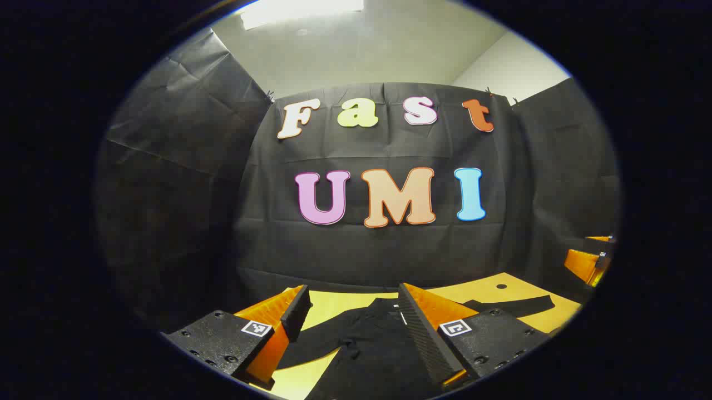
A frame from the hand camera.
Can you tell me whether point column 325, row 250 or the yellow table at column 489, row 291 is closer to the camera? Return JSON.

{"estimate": "yellow table at column 489, row 291"}

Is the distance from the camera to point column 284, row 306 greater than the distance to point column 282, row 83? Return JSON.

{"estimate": false}

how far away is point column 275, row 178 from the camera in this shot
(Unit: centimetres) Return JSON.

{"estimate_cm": 95.7}

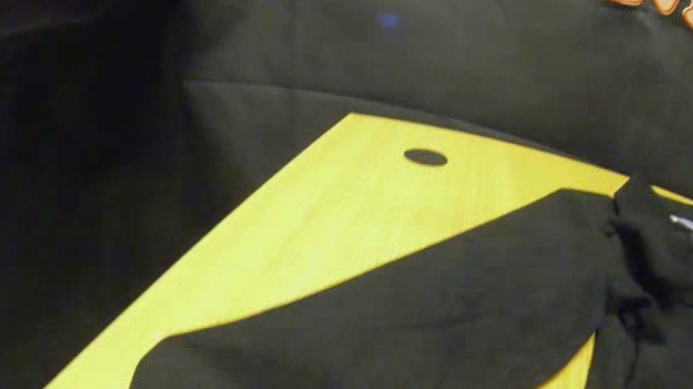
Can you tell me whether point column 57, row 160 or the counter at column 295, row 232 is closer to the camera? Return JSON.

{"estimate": "counter at column 295, row 232"}

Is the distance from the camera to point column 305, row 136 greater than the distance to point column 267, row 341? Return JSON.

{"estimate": true}

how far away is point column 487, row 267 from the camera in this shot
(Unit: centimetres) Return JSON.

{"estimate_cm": 26.6}

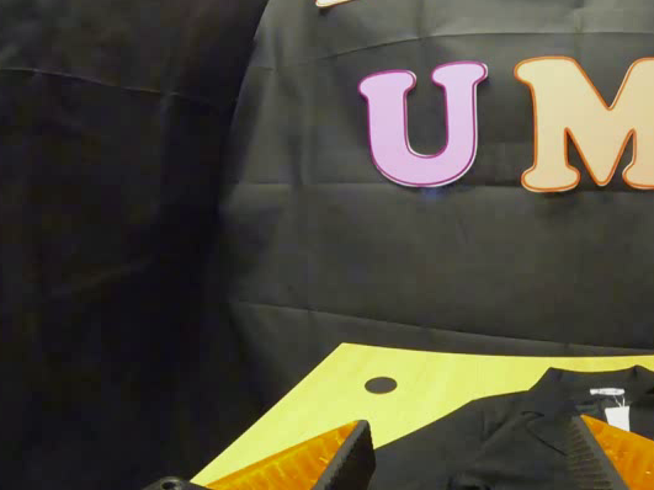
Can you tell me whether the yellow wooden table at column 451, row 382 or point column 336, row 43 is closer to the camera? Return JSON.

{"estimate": "yellow wooden table at column 451, row 382"}

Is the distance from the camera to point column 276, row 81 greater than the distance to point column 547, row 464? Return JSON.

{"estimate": true}

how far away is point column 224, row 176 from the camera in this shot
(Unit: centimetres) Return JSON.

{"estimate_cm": 103.0}

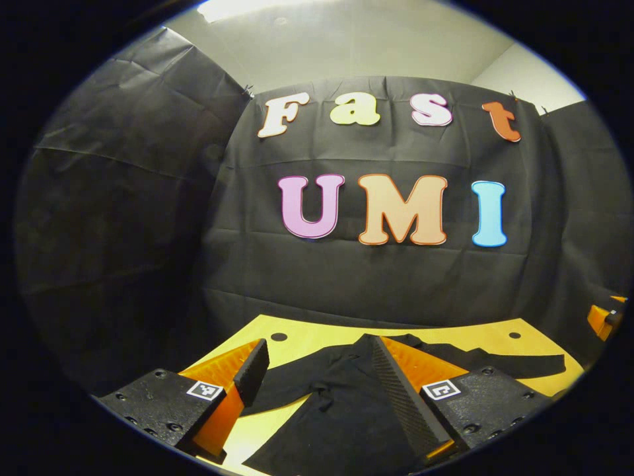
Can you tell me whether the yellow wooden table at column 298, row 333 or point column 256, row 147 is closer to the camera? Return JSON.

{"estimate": "yellow wooden table at column 298, row 333"}

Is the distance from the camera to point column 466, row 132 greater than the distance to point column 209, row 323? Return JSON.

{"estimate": false}

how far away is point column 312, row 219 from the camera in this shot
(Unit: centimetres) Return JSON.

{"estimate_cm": 85.5}

